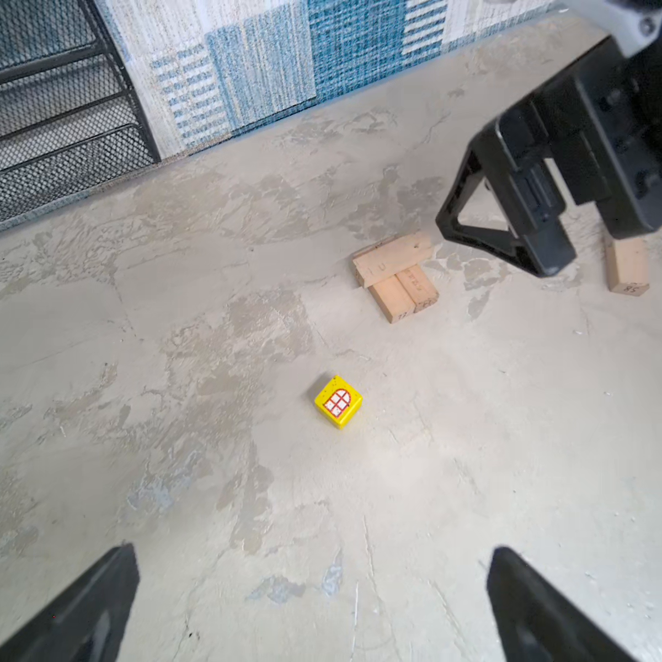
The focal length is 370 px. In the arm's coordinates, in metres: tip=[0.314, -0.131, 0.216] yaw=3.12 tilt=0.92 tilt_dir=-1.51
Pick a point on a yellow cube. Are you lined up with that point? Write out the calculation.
Yellow cube: pixel (337, 401)
Going straight down, the gripper lands at: (338, 518)
Gap right in the picture ~ 0.002 m
Gap up in the picture ~ 0.079 m
Picture right, in the arm's axes = (cos(yaw), sin(yaw)) = (cos(3.12), sin(3.12)) = (-1.000, 0.022)
Picture up, in the arm's axes = (-sin(yaw), cos(yaw)) = (-0.022, -1.000)
Move = gap right * picture right + gap up * picture up = 0.002 * (-1.000, 0.022) + 0.079 * (-0.022, -1.000) = (-0.004, -0.079) m
New position = tip + move = (0.314, -0.131) + (-0.004, -0.079) = (0.310, -0.210) m
Length of the move = sqrt((-0.004)**2 + (-0.079)**2) = 0.079 m
Lined up (within 0.02 m)? 0.079 >= 0.02, so no
